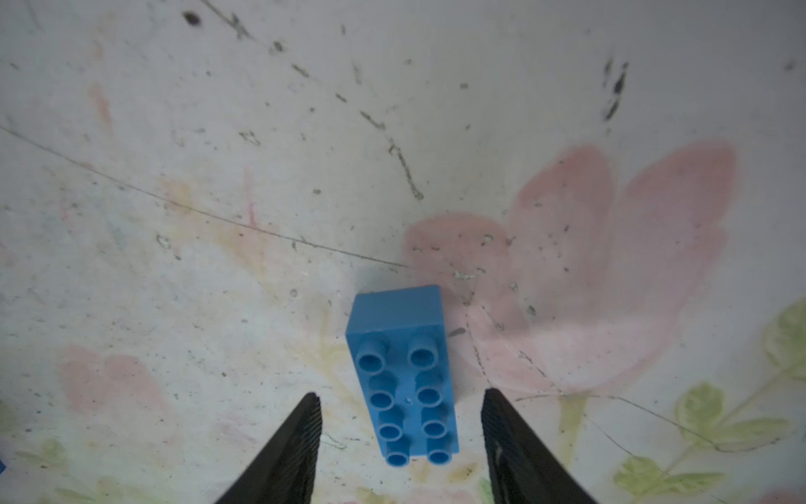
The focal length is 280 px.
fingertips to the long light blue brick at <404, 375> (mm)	11
